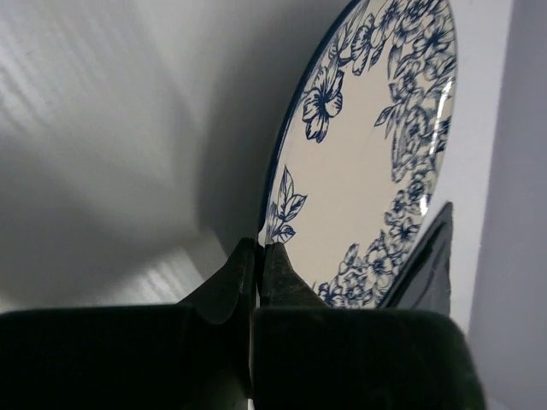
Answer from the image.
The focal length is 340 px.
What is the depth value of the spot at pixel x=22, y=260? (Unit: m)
I'd estimate 0.100 meters.

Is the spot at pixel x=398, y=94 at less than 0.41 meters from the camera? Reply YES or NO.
YES

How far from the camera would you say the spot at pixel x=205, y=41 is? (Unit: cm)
It's roughly 12.4 centimeters from the lens.

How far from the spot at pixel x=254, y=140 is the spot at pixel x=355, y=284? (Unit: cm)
About 13.8 centimeters.

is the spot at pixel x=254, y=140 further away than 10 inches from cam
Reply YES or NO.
NO

